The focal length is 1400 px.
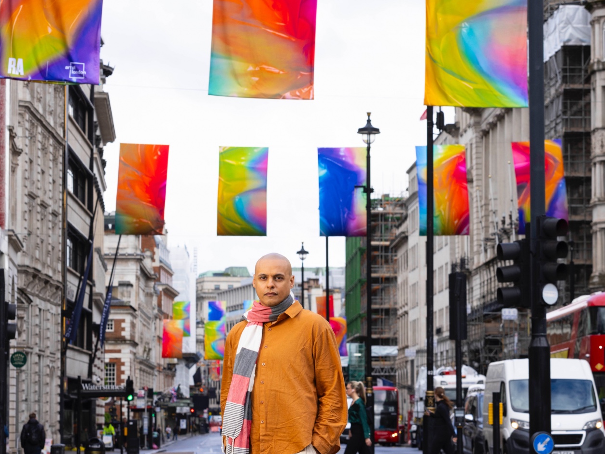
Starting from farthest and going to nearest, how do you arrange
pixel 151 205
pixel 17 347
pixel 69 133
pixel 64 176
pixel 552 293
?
pixel 69 133 > pixel 17 347 > pixel 64 176 > pixel 151 205 > pixel 552 293

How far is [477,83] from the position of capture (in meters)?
18.8

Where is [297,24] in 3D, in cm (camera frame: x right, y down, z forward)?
(-7, -272, 1881)

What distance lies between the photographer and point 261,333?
750 centimetres

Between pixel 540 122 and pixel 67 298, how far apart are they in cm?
5316

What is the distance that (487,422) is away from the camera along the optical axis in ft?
110

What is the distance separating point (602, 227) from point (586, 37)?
9565 mm

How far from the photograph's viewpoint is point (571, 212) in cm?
6968

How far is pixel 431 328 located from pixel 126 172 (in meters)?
7.44

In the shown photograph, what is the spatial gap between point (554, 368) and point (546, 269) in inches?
601

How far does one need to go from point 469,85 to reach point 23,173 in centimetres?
3578

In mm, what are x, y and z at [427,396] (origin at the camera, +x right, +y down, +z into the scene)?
(2469, 3351, 27685)

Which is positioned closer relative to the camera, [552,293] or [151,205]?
[552,293]

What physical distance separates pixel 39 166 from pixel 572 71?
26.6m

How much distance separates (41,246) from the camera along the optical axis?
58236 mm

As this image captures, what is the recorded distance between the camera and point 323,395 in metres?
7.43

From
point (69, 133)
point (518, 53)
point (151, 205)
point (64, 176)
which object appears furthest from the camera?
point (69, 133)

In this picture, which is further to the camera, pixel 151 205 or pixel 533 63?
pixel 151 205

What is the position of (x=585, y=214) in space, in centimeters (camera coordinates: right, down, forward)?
(1404, -61, 6962)

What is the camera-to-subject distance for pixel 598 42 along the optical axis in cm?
6365

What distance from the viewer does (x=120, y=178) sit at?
99.8 ft

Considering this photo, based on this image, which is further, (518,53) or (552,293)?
(518,53)

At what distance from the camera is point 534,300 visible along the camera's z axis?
1615 cm
